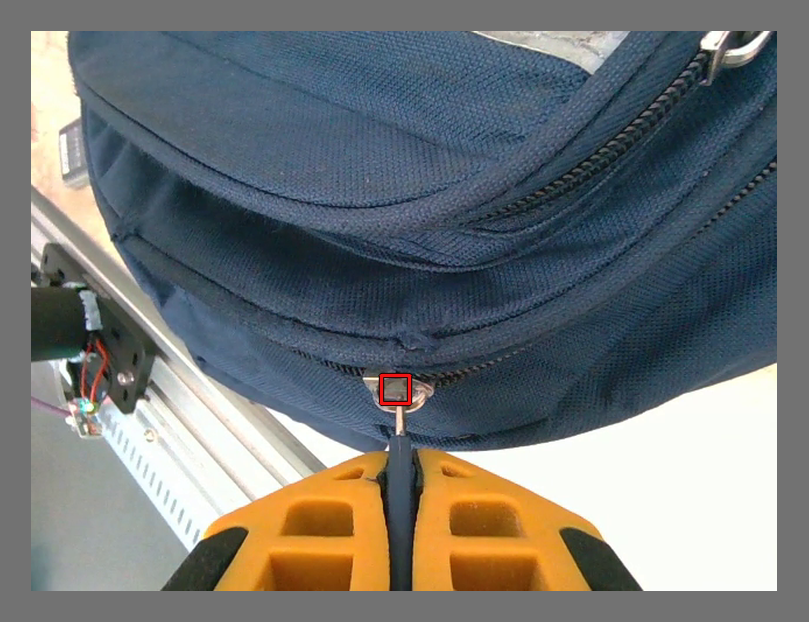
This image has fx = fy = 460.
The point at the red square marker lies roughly 0.02 meters from the fingertips.
